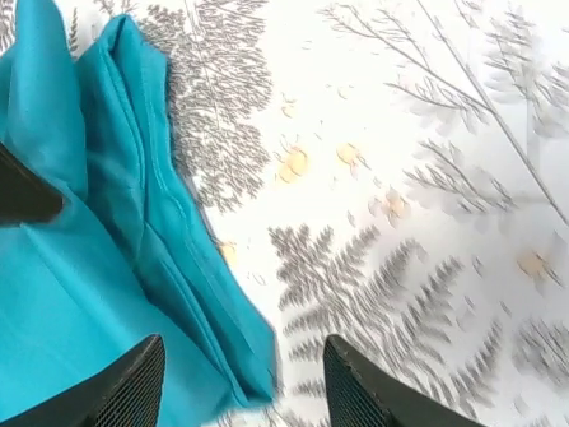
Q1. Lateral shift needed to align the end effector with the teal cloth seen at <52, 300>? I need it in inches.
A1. 4.2 inches left

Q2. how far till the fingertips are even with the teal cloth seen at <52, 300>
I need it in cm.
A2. 8.7 centimetres

